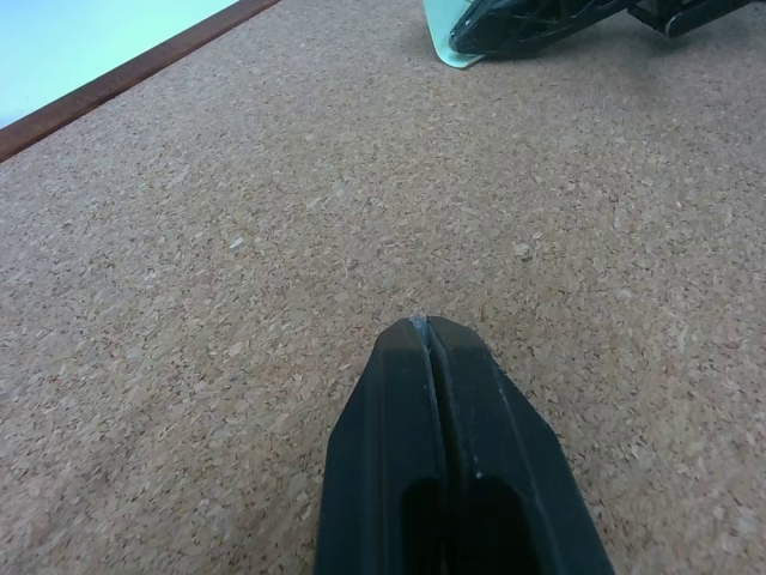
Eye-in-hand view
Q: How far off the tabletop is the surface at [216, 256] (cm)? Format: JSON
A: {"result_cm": 0.0}
